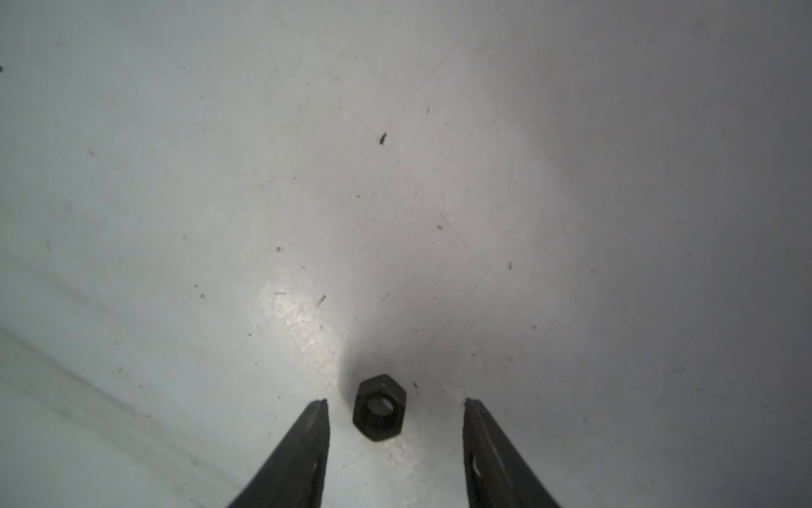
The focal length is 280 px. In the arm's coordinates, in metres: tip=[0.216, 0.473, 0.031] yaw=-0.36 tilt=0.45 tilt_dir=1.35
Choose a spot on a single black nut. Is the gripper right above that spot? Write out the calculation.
Single black nut: pixel (379, 407)
Going straight down, the gripper lands at: (402, 409)
Offset right in the image ≈ -0.009 m
Offset up in the image ≈ -0.002 m
Image right, in the arm's axes = (cos(yaw), sin(yaw)) = (cos(-0.36), sin(-0.36)) = (0.936, -0.352)
Image up, in the arm's axes = (-sin(yaw), cos(yaw)) = (0.352, 0.936)
Move = offset right × image right + offset up × image up = -0.009 × (0.936, -0.352) + (-0.002) × (0.352, 0.936) = (-0.009, 0.001) m
Target = tip + move = (0.216, 0.473) + (-0.009, 0.001) = (0.207, 0.474) m
Distance to move = √((-0.009)² + 0.001²) = 0.009 m
Lined up (within 0.02 m)? 0.009 < 0.02, so yes
